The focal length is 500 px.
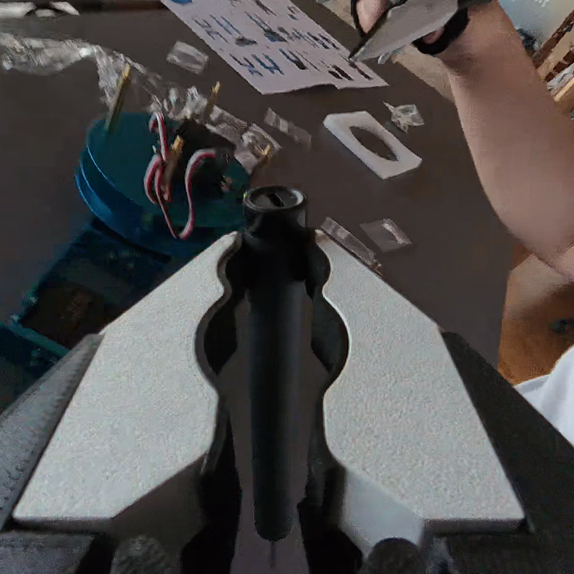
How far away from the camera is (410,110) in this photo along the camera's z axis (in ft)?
2.740

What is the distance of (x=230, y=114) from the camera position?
0.557 metres

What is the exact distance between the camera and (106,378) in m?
0.085

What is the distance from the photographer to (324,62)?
2.769 feet

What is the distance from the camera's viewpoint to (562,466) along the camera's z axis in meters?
0.071

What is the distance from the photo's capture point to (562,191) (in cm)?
43.1

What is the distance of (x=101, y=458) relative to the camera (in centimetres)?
7.2

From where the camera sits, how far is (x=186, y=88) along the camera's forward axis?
1.783 ft

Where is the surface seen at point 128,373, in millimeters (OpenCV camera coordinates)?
(-28, 15, 86)

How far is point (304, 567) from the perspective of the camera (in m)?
0.264
